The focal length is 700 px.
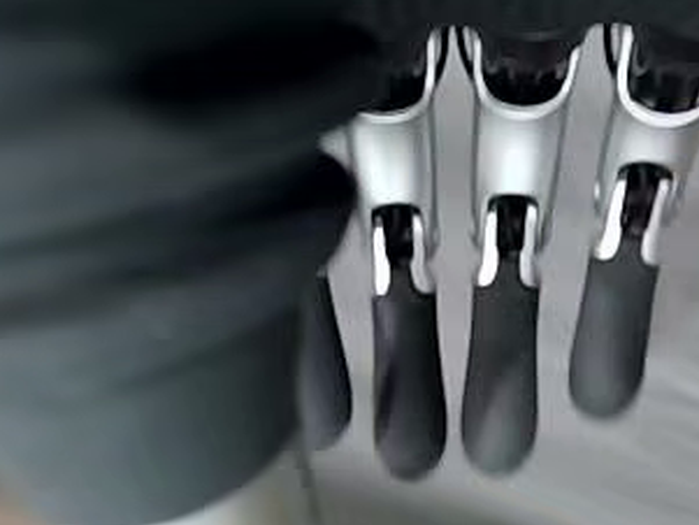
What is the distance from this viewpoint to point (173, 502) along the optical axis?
0.302 ft

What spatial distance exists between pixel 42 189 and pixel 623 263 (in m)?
0.107

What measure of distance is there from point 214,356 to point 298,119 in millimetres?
28

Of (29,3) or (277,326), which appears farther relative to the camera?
(277,326)

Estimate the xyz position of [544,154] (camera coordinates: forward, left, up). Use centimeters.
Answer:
(13.6, -3.8, 2.1)

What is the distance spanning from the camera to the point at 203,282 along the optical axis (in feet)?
0.224

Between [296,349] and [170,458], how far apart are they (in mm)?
21

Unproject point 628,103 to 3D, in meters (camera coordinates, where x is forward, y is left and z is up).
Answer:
(0.116, -0.046, 0.026)

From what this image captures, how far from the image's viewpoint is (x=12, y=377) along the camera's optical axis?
72 millimetres

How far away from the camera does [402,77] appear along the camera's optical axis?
11.5cm

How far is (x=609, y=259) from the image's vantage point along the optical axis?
13.2 cm

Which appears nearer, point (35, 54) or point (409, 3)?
point (35, 54)

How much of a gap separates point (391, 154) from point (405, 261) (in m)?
0.021

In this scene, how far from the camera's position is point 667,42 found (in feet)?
0.339

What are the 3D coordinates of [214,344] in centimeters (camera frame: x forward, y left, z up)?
(7.6, 1.4, -0.9)

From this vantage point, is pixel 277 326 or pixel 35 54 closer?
pixel 35 54

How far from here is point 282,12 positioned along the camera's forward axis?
0.064 metres

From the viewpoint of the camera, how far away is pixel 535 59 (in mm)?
118

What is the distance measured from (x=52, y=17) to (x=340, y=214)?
3.2cm

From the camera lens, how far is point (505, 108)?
13.1 cm
